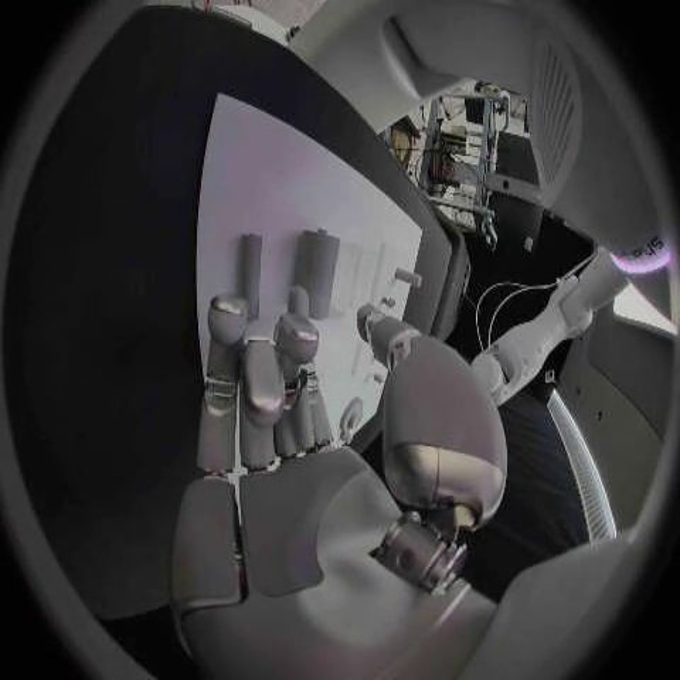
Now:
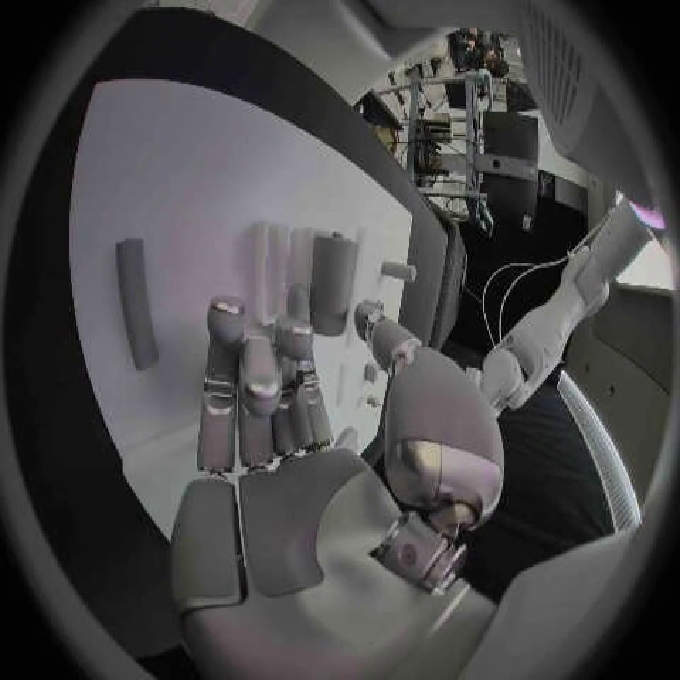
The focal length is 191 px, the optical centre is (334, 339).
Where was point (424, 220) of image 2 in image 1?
[432, 234]
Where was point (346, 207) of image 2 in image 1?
[375, 228]
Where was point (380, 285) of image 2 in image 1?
[392, 287]
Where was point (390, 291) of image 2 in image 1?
[399, 293]
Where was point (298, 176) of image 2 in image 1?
[348, 205]
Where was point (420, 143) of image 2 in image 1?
[435, 154]
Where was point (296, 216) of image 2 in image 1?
[345, 233]
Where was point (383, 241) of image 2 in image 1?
[398, 253]
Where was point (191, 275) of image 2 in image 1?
[279, 266]
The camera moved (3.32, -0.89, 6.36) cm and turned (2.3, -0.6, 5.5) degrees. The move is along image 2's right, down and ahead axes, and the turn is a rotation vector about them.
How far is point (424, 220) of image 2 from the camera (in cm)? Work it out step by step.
In image 1: (432, 234)
Lens distortion: too large to triangulate
Estimated depth ≈ 35.2 cm
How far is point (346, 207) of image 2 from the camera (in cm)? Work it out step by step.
In image 1: (375, 228)
Lens distortion: too large to triangulate
Estimated depth ≈ 16.5 cm
